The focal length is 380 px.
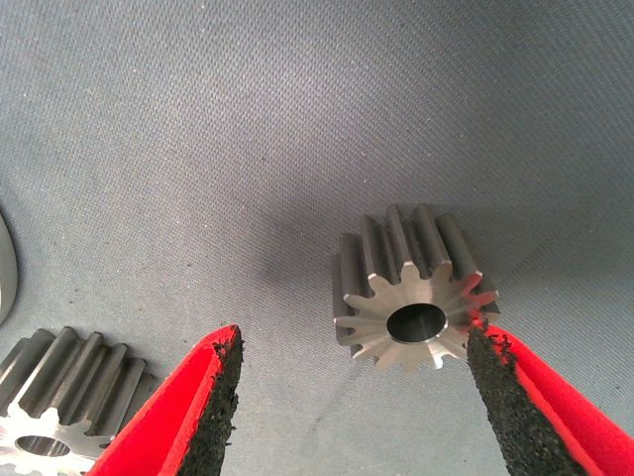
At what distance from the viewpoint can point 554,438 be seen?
0.062m

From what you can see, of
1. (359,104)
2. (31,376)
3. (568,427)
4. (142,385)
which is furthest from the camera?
(142,385)

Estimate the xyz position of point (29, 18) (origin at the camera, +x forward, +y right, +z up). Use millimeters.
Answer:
(77, -60, 43)

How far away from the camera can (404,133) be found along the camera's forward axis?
92 mm

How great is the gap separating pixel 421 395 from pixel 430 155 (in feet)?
0.360

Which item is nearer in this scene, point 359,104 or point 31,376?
point 359,104

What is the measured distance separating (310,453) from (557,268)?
0.476 feet

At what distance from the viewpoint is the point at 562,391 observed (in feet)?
0.218

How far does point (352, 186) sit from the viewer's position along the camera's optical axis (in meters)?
0.101

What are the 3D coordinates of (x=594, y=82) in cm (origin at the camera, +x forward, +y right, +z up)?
(8.6, 6.2, 3.4)

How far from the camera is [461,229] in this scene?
10.9cm

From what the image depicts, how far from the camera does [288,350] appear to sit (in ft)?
0.460

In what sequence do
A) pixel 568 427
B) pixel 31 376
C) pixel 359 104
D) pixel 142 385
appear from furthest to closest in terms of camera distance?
pixel 142 385, pixel 31 376, pixel 359 104, pixel 568 427

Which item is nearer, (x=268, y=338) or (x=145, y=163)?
(x=145, y=163)

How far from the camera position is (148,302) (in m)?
0.124

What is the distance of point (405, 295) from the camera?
9.0 cm

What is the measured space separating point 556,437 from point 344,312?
0.161 ft

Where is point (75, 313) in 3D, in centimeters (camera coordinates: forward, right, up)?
(12.6, -8.3, -2.7)

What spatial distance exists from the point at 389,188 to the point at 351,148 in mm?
16

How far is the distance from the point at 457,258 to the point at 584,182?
0.043 meters

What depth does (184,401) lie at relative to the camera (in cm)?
6.7

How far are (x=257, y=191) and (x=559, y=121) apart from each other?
7.7 centimetres

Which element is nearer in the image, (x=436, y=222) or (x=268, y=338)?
(x=436, y=222)
